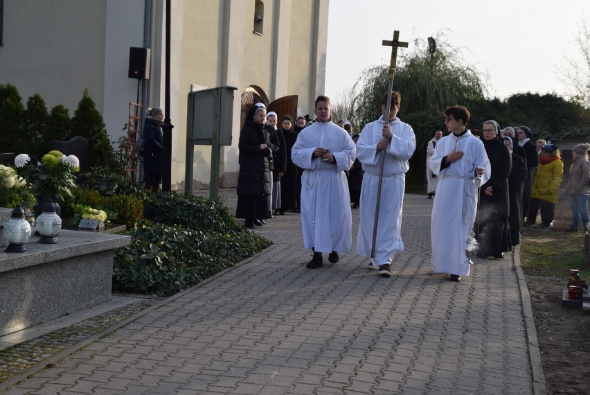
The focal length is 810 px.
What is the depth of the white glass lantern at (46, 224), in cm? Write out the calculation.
Edge pixels: (49, 200), (49, 243)
Actual size ≈ 35.0 cm
Size in pixels = 243 − 200 = 43 px
Distance = focal length × actual size / size in pixels = 810 × 35.0 / 43 = 659.3 cm
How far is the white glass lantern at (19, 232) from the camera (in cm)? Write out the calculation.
Edge pixels: (17, 206), (17, 252)
Actual size ≈ 34.4 cm
Size in pixels = 252 − 206 = 46 px
Distance = focal length × actual size / size in pixels = 810 × 34.4 / 46 = 605.7 cm
